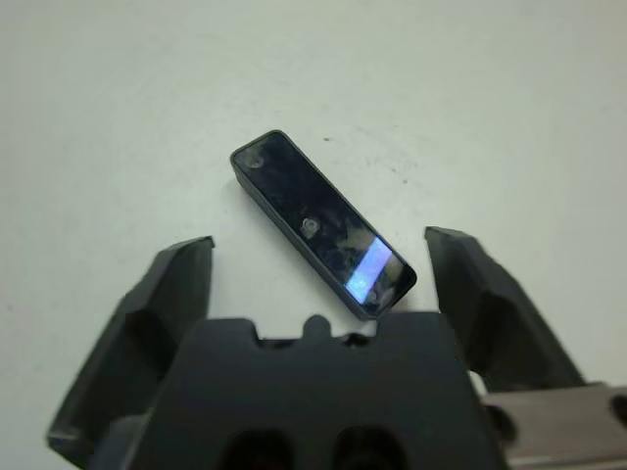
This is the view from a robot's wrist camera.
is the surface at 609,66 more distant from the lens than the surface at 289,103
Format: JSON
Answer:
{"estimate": true}
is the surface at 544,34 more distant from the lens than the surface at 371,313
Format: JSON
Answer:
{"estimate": true}
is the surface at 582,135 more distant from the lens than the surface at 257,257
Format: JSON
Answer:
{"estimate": true}
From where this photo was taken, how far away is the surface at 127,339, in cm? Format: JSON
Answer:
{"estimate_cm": 7.1}
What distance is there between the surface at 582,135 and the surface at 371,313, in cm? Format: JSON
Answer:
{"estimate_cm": 18.8}
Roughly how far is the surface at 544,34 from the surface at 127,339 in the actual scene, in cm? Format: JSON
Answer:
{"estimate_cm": 31.5}
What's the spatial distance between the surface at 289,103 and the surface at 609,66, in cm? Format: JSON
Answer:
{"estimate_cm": 25.3}
